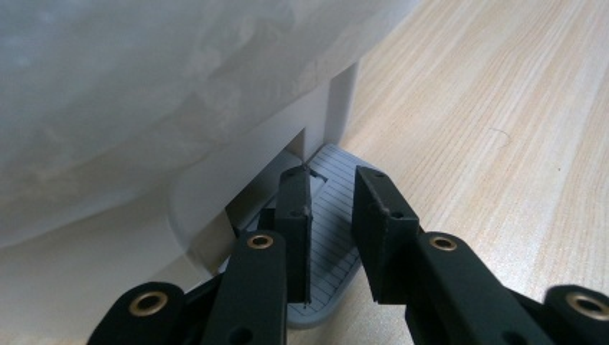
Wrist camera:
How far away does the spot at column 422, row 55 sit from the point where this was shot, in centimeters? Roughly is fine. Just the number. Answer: 19
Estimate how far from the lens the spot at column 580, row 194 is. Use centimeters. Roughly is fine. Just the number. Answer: 13
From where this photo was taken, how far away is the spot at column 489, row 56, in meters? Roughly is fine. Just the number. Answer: 0.19
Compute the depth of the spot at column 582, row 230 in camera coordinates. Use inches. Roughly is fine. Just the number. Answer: 5
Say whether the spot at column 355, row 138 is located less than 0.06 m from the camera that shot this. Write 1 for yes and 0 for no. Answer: 0
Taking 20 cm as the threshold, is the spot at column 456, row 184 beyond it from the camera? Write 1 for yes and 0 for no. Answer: 0
